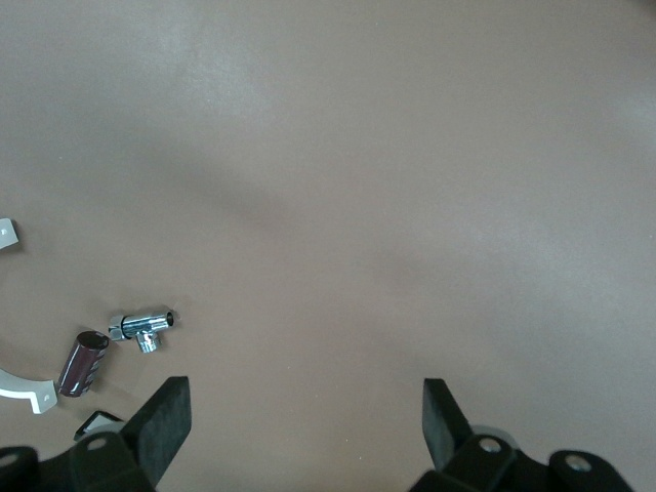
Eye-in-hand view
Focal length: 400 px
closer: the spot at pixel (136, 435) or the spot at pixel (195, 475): The spot at pixel (136, 435)
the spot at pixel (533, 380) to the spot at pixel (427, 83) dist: 30.3 centimetres
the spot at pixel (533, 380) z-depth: 39.3 centimetres
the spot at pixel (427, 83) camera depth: 34.6 centimetres
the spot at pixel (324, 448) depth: 41.9 centimetres
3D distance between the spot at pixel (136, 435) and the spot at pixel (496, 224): 33.6 centimetres
